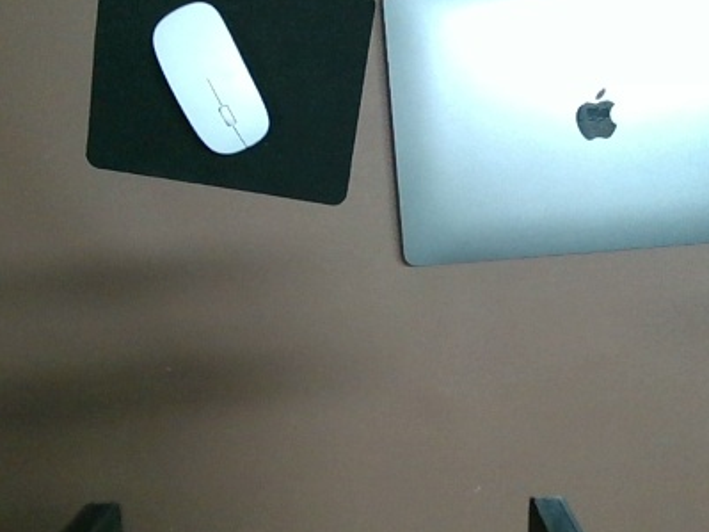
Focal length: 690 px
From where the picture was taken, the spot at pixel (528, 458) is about 58 centimetres away.
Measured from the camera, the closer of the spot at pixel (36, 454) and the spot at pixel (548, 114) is the spot at pixel (548, 114).
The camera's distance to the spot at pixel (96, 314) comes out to 57 centimetres.
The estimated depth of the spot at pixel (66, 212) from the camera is 55 centimetres.
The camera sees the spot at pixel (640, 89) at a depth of 50 centimetres.
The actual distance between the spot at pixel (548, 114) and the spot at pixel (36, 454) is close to 51 centimetres.
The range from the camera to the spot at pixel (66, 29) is 52 centimetres.
